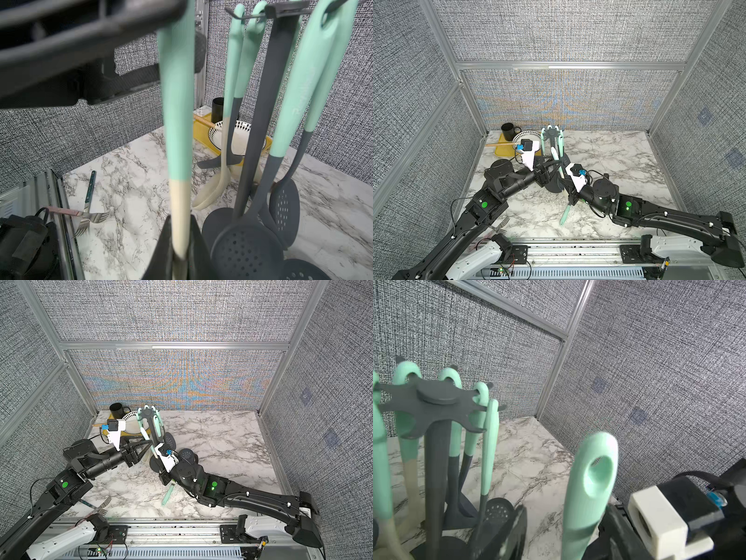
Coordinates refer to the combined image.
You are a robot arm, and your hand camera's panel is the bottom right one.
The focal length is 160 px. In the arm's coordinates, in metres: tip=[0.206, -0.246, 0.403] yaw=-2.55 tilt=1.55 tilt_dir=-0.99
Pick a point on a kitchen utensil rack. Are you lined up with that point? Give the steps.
Kitchen utensil rack: pixel (440, 398)
Where the gripper would land if lowered vertically: (563, 511)
Offset right in the picture ≈ -0.104 m
Offset up in the picture ≈ 0.049 m
Picture right, in the arm's axes = (cos(yaw), sin(yaw)) = (cos(-2.55), sin(-2.55)) = (-0.830, -0.558)
Picture up, in the arm's axes = (-sin(yaw), cos(yaw)) = (0.558, -0.830)
Move = offset right · picture right + offset up · picture up = -0.104 · (-0.830, -0.558) + 0.049 · (0.558, -0.830) = (0.114, 0.017) m
Goal = tip + move = (0.206, -0.246) + (0.114, 0.017) = (0.320, -0.229) m
Length of the move = √(0.114² + 0.017²) = 0.115 m
Lined up (within 0.02 m)? 0.115 ≥ 0.02, so no
